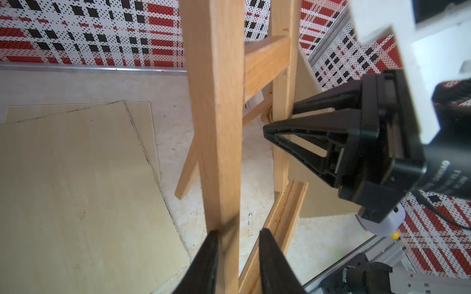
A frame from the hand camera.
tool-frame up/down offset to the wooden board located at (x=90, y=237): Down 221 mm.
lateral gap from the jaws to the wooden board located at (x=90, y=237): Left 301 mm.
